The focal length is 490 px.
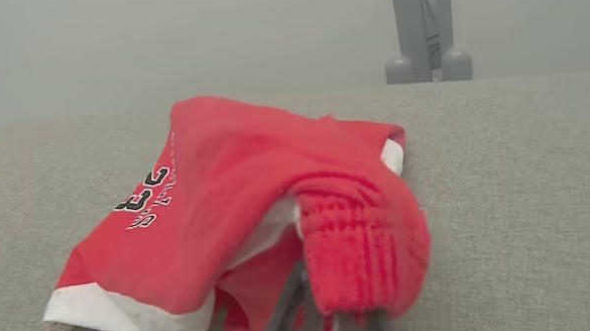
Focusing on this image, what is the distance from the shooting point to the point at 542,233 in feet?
0.768

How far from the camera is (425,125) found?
338 mm

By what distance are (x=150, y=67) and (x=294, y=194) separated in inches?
29.53

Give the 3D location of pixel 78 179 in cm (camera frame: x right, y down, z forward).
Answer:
(-17.7, 1.3, 41.0)

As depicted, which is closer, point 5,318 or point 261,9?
point 5,318

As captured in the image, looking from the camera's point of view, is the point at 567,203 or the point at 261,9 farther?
the point at 261,9

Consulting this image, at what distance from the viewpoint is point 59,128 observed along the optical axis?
0.517 m

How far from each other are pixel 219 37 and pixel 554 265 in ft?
1.951

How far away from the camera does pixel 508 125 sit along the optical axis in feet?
1.032

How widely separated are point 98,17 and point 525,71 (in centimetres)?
60.0

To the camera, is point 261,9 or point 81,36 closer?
point 261,9

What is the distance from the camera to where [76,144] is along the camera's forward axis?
46.9cm

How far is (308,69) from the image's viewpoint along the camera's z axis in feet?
2.329

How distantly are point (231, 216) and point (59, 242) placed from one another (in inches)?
11.22

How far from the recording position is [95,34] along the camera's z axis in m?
0.782

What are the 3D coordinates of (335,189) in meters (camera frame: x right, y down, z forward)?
(0.007, 0.005, 0.091)

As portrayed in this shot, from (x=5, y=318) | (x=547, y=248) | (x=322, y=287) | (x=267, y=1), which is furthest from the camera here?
(x=267, y=1)

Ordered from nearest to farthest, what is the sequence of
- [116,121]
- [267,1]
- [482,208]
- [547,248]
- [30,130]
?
[547,248]
[482,208]
[116,121]
[30,130]
[267,1]

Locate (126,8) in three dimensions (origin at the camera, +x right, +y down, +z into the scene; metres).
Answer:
(-0.239, -0.220, 0.737)

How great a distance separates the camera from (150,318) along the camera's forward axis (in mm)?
235

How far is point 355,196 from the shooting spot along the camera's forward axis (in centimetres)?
9.1

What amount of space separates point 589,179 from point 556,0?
1.232ft

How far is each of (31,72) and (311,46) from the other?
0.511 metres
